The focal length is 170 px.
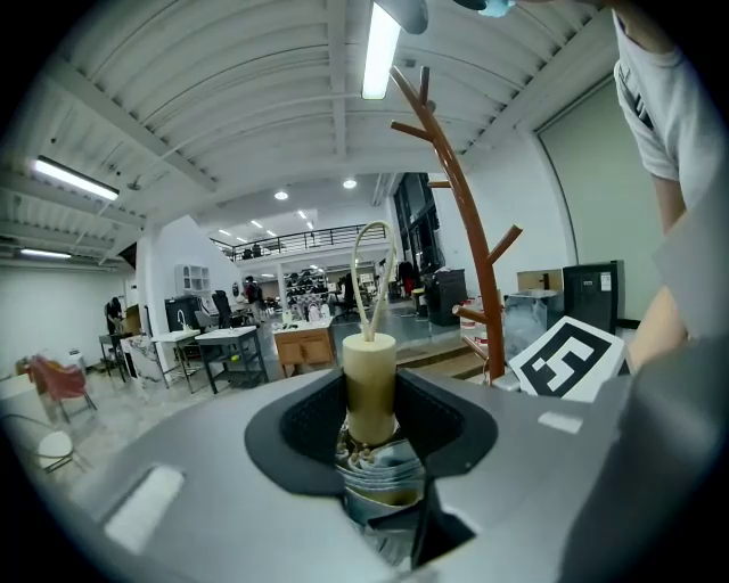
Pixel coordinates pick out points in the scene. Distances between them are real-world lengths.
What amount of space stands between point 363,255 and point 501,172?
5205 millimetres

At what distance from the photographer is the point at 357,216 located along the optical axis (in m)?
5.910

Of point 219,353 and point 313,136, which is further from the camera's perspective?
point 219,353

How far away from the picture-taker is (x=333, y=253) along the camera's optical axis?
5.839 metres

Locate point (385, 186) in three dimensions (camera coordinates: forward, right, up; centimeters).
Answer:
(563.5, 65.9, 361.7)

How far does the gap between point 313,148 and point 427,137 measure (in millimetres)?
2074

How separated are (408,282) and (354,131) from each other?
15.132 feet

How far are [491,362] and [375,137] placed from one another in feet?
7.752

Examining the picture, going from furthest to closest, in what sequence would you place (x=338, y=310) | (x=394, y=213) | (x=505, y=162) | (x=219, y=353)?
(x=394, y=213) → (x=338, y=310) → (x=219, y=353) → (x=505, y=162)

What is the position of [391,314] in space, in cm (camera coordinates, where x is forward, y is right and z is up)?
(396.2, 56.4, -66.4)

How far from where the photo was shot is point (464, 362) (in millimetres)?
1633

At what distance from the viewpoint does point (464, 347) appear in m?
1.805

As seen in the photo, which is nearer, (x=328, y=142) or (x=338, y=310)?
(x=328, y=142)

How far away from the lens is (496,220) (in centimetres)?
189.9

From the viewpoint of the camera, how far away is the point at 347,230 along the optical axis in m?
5.946

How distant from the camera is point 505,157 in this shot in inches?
56.61

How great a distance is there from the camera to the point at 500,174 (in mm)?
1604
